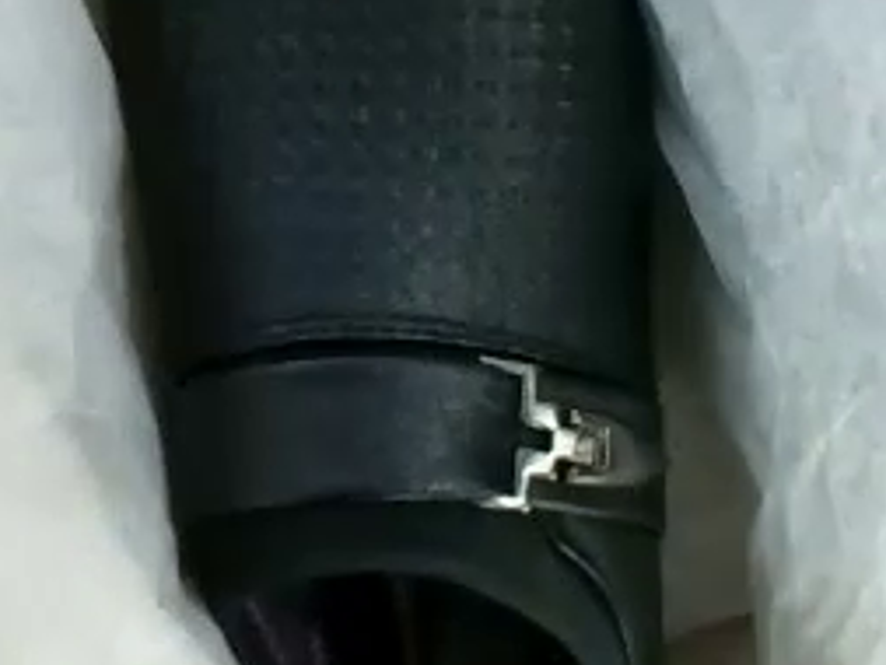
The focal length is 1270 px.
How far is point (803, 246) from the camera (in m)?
0.211
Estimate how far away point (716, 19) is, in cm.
20.3
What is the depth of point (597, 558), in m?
0.211
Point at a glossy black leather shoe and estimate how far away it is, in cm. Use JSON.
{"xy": [379, 40], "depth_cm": 19.3}
